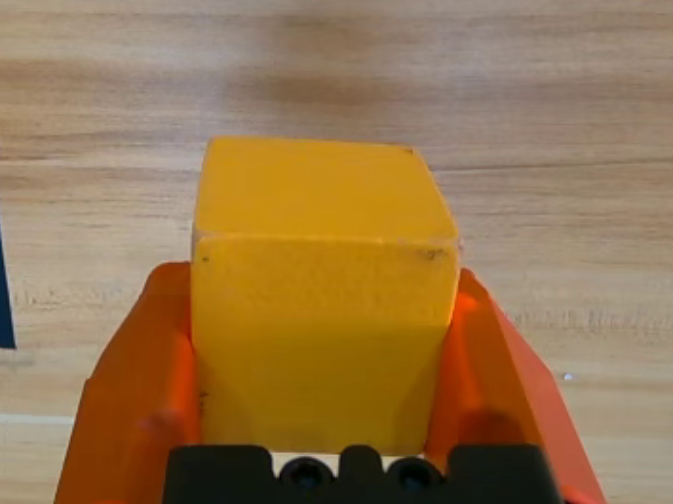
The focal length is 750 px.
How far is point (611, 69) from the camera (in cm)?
20.9
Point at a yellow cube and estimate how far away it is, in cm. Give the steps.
Pixel: (324, 246)
Edges: (193, 290), (451, 302)
Apparent size = sqrt((451 - 193)**2 + (302 - 290)**2) = 258 px
True size ~ 4.0 cm
Depth = focal length * true size / apparent size = 750 * 4.0 / 258 = 11.6 cm
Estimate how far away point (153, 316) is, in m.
0.123
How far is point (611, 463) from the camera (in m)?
0.262
